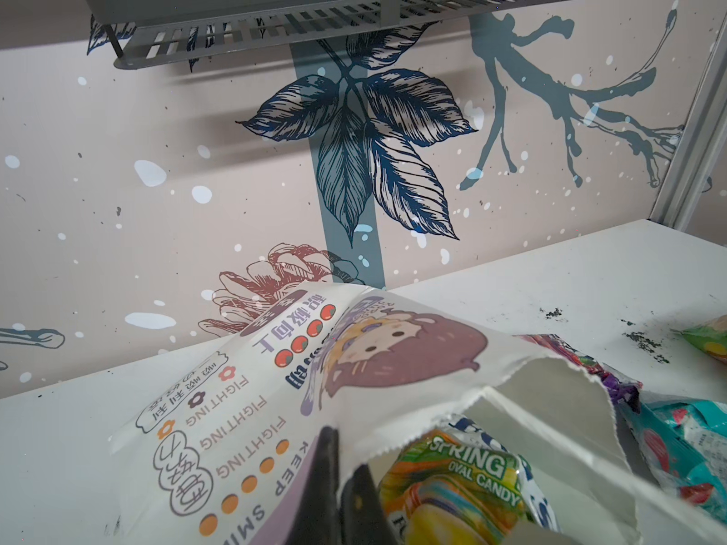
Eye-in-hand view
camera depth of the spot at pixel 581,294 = 47.4 cm
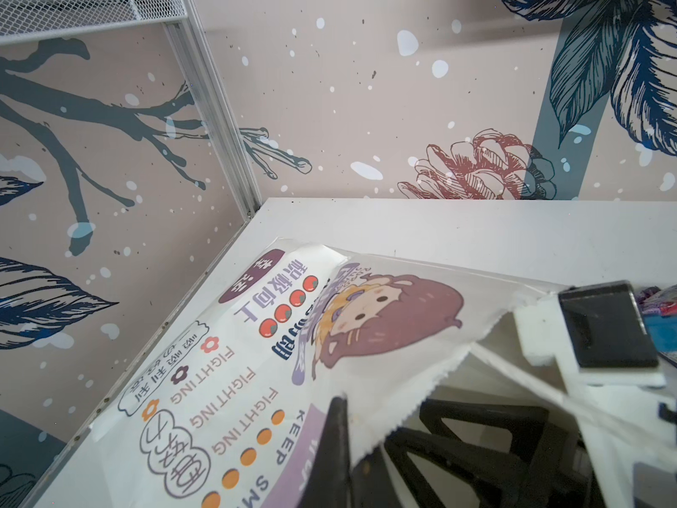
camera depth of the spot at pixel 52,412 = 34.8 cm
